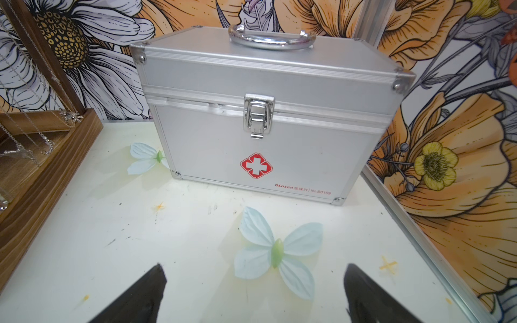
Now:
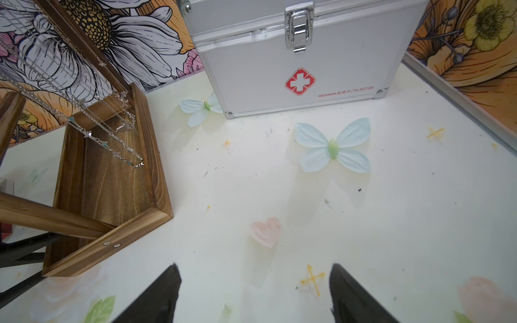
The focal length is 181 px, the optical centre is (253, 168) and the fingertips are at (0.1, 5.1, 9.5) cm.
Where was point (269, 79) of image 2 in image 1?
[223, 153]
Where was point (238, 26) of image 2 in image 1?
[195, 93]
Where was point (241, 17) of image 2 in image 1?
[201, 86]
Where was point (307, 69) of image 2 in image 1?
[264, 156]
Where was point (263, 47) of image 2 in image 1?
[219, 121]
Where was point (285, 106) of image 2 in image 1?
[239, 184]
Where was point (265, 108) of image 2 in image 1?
[217, 179]
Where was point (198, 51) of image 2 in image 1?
[148, 102]
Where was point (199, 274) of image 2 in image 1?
out of view
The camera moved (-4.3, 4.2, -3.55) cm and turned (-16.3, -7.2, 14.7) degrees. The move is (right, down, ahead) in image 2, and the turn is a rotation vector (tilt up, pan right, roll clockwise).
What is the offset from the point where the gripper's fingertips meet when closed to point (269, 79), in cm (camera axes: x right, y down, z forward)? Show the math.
In image 1: (223, 153)
Lens distortion: small
With the camera's turn undone = (223, 153) rotated by (16.3, 7.2, -14.7) degrees = (235, 105)
Disparity in x = 235 - 269 = -34 px
Pixels from centre = 235 - 253 = -18 px
Depth = (focal length × move right - pixels from centre × move ahead) / disparity = (181 × (-4.3) - (-18) × (-3.55)) / (-34) = (-778.3 - 63.9) / (-34) = -842.2 / (-34) = 24.8 cm
Right of the camera ≈ 2.1 cm
Down from the camera ≈ -11.4 cm
Offset = (right, down, depth) - fingertips = (2.1, -11.4, 24.8) - (0.1, 5.1, 9.5) = (2.0, -16.5, 15.3) cm
Between the fingers? no
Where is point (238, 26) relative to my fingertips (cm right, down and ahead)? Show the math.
In image 1: (195, 93)
Lens distortion: small
With the camera's turn undone = (195, 93) rotated by (16.3, 7.2, -14.7) degrees = (186, 46)
Disparity in x = 186 - 238 = -52 px
Pixels from centre = 186 - 253 = -67 px
Depth = (focal length × move right - pixels from centre × move ahead) / disparity = (181 × (-4.3) - (-67) × (-3.55)) / (-52) = (-778.3 - 237.85) / (-52) = -1016.15 / (-52) = 19.5 cm
Right of the camera ≈ -1.7 cm
Down from the camera ≈ -14.3 cm
Offset = (right, down, depth) - fingertips = (-1.7, -14.3, 19.5) - (0.1, 5.1, 9.5) = (-1.8, -19.4, 10.0) cm
Between the fingers? no
